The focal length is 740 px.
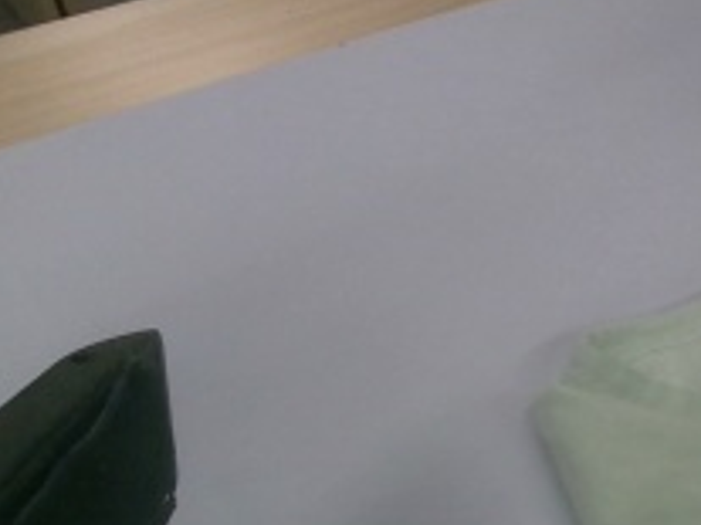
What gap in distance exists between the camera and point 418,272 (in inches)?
7.33

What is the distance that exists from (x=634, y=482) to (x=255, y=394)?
3.20 inches

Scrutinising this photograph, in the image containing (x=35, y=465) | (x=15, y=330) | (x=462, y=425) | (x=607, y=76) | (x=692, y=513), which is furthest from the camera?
(x=607, y=76)

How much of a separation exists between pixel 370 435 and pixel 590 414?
46 mm

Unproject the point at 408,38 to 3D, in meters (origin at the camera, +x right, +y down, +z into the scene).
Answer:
(0.021, -0.077, 0.259)

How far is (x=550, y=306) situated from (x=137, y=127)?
0.133 meters

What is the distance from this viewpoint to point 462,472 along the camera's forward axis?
148mm

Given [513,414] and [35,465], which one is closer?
[35,465]

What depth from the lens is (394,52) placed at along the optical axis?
0.831 feet

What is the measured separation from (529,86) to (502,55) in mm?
19

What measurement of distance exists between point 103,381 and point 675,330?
0.430ft

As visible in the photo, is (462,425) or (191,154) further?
(191,154)

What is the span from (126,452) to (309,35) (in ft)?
0.813

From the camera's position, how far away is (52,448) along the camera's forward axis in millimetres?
69

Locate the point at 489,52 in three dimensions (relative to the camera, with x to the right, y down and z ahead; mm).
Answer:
(48, -71, 253)

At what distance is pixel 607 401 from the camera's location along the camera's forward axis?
0.469 feet

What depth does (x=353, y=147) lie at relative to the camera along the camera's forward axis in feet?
0.721

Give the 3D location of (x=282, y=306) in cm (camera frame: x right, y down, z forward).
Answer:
(-1.6, 1.1, 17.9)

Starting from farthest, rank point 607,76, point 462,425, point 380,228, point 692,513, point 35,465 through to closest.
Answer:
point 607,76, point 380,228, point 462,425, point 692,513, point 35,465

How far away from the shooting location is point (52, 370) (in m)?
0.082

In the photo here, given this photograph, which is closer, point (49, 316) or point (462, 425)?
point (462, 425)

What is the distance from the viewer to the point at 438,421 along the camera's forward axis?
157mm

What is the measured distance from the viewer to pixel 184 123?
229mm
